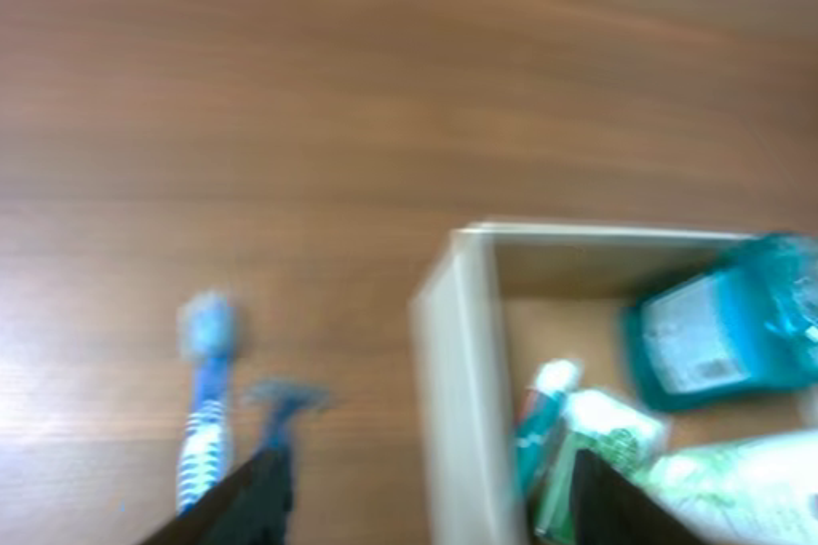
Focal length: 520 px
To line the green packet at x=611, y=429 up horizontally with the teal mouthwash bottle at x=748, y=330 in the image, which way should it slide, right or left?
right
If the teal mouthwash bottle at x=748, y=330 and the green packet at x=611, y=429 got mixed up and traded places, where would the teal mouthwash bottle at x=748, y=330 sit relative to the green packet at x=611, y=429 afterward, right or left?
left
